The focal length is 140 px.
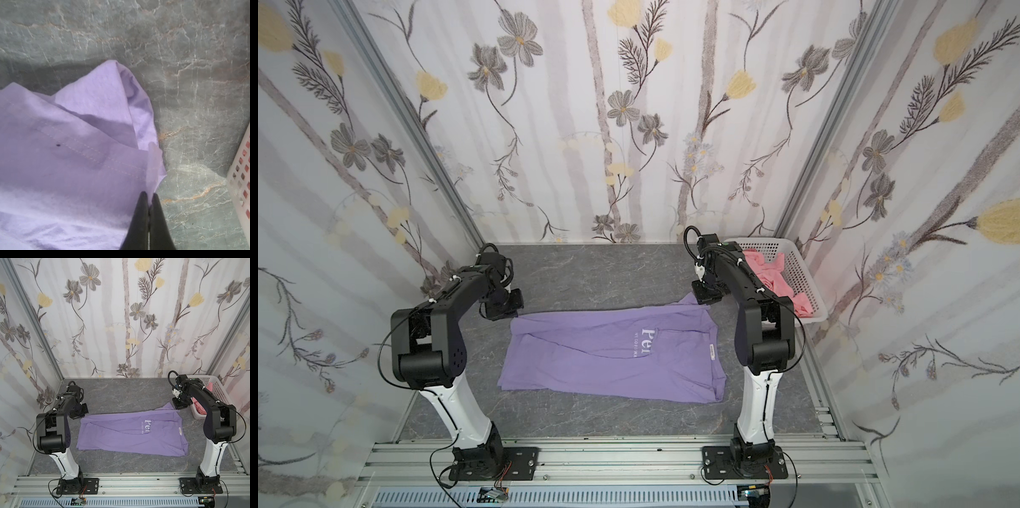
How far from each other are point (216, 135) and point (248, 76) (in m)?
0.072

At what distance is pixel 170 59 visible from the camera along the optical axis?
0.140m

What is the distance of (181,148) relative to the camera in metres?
0.174

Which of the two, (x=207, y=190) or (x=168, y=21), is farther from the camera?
(x=207, y=190)

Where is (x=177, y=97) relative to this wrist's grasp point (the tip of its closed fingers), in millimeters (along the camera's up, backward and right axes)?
(78, -57, 44)

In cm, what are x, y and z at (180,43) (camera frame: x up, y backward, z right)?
(7.7, -13.4, 5.7)

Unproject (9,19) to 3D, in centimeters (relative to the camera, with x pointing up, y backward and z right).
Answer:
(8.7, -14.0, -10.0)

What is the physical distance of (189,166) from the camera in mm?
182

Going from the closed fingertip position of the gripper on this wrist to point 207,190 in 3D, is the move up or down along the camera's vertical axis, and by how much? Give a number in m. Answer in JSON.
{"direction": "down", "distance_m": 0.043}

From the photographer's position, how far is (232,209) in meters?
0.205

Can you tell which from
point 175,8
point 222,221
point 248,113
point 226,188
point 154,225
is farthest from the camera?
point 222,221

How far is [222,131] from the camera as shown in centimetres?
16.2

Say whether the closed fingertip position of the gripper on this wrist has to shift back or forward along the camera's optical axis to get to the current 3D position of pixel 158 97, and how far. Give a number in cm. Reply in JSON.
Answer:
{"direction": "forward", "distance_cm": 5.9}

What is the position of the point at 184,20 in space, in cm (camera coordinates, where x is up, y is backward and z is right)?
(9.5, -12.7, 5.8)

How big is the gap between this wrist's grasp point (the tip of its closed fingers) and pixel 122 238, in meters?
0.165

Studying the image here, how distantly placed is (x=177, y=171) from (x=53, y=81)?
17.9cm

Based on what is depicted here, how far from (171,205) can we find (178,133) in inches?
4.42

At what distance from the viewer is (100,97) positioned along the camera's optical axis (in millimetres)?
138

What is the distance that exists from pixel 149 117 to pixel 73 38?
102mm

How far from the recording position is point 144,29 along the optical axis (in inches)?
5.24

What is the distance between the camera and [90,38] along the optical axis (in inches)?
5.50

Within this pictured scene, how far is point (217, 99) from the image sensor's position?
0.149 metres

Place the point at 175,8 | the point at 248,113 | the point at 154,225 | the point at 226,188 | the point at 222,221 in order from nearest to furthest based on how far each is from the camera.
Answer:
the point at 154,225 → the point at 175,8 → the point at 248,113 → the point at 226,188 → the point at 222,221

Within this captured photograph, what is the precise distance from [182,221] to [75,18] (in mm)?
286

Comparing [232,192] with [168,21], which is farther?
[232,192]

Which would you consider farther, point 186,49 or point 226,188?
point 226,188
